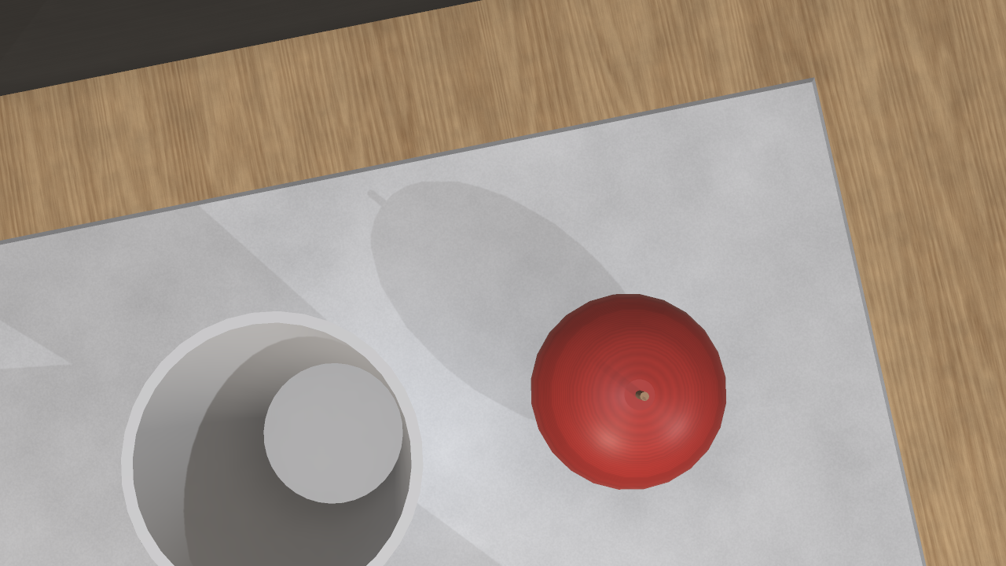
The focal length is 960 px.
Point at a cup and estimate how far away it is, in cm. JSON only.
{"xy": [272, 449], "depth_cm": 33.3}
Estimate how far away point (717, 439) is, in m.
0.337
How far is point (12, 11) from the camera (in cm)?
96.4
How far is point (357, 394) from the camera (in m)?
0.334
